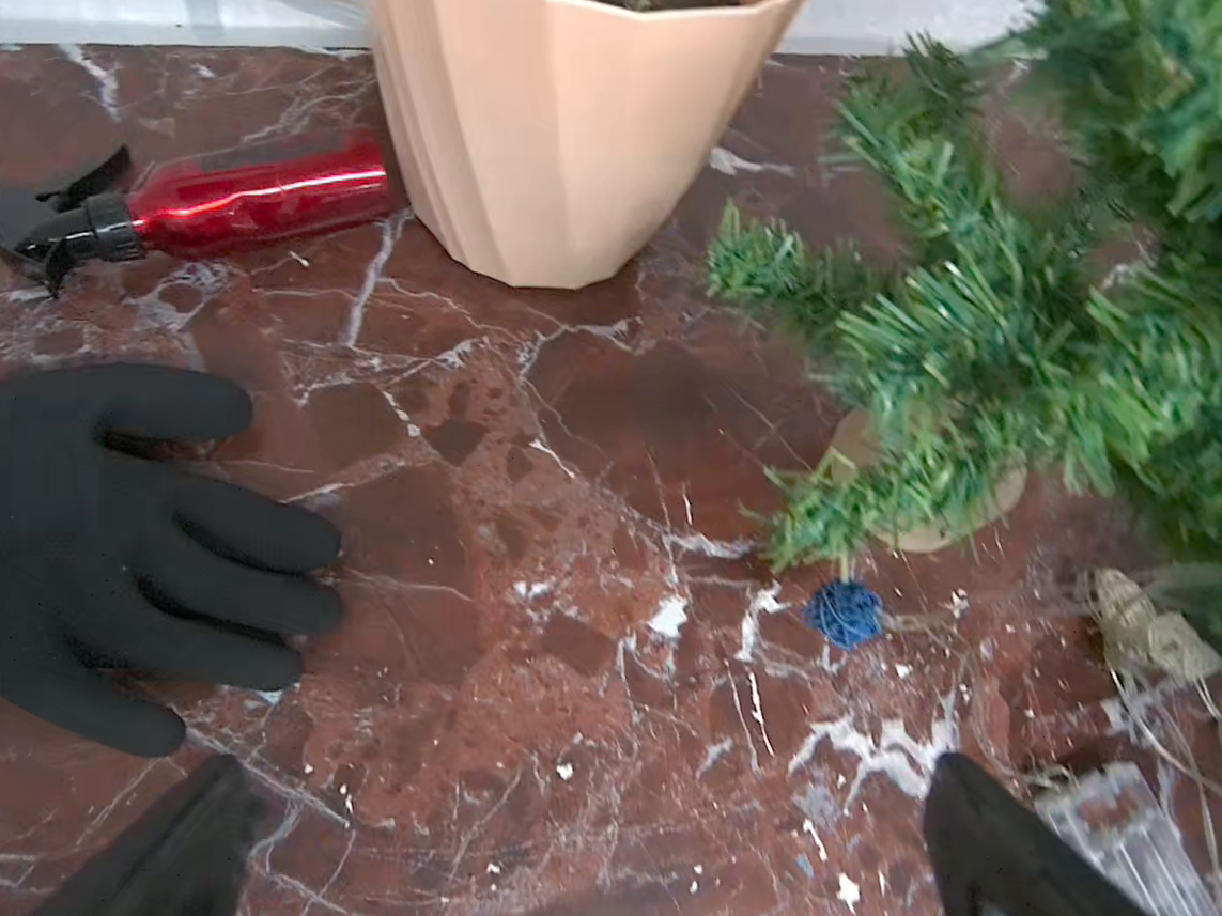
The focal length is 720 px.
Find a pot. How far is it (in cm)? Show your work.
Pixel: (559, 107)
Edge pixels: (375, 65), (781, 36)
Size in pixels = sqrt((781 - 375)**2 + (65 - 36)**2) = 407 px
Real size ~ 16.9 cm
Distance from the camera = focal length * real size / size in pixels = 720 * 16.9 / 407 = 29.9 cm
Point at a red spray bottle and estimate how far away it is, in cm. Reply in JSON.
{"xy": [210, 205], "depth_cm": 34.3}
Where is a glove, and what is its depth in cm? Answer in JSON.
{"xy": [52, 557], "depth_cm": 26.6}
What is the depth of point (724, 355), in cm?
41.4
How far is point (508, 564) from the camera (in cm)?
33.3
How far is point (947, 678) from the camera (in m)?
0.353
